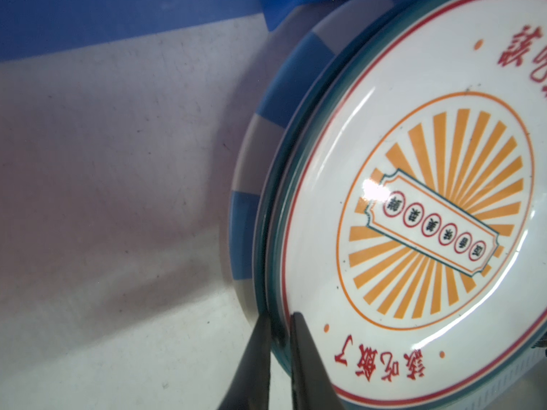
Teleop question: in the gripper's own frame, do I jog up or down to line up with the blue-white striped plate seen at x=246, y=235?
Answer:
up
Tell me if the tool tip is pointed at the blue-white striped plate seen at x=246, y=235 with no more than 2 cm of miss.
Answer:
no
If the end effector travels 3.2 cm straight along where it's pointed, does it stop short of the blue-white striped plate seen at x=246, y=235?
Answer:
no
